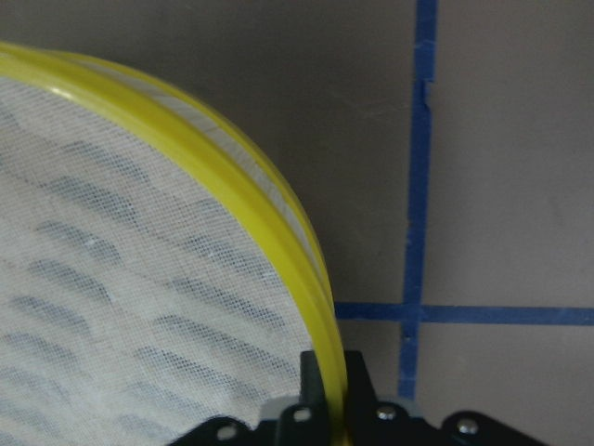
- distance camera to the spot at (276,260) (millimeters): 112
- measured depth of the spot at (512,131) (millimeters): 209
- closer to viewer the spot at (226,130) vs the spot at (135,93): spot at (135,93)
